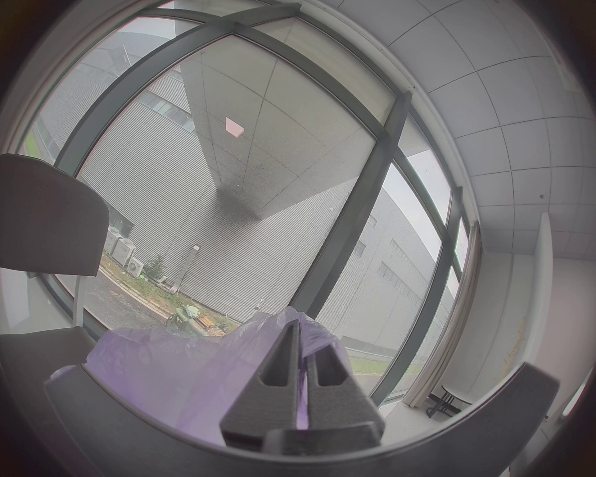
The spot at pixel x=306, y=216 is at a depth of 80.2 cm.
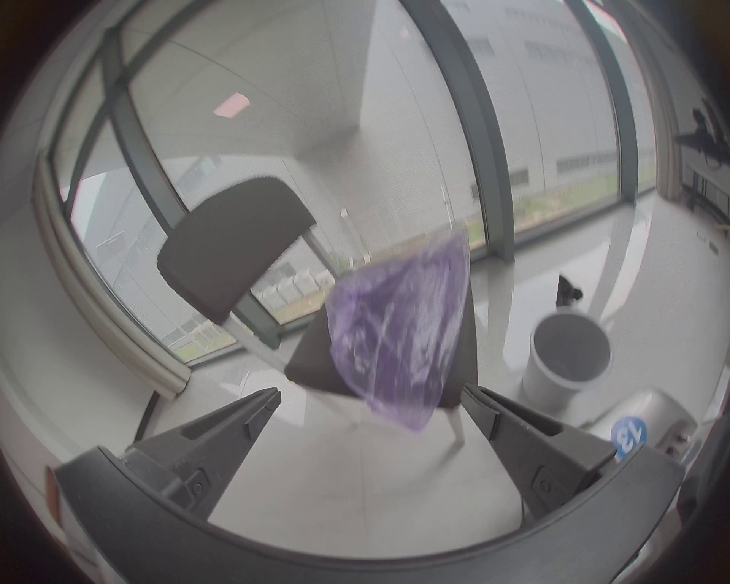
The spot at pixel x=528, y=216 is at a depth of 86.2 cm.
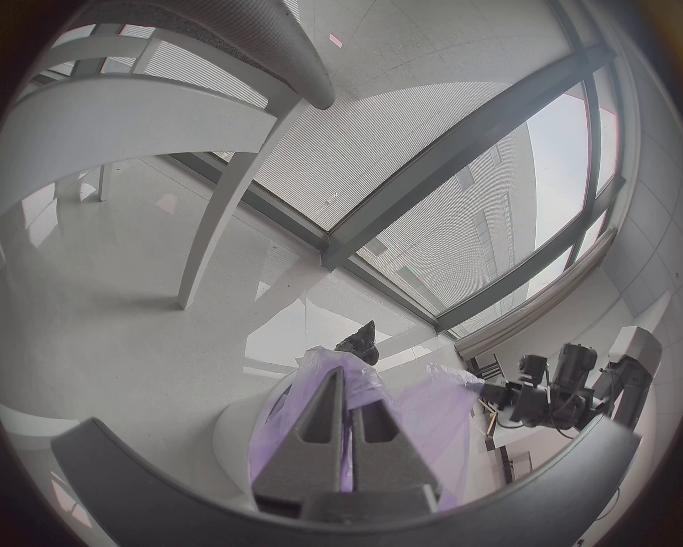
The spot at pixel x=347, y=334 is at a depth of 63.6 cm.
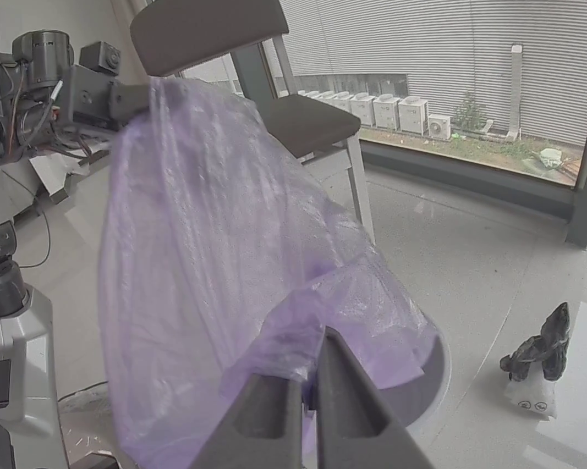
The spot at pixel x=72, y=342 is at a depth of 86.8 cm.
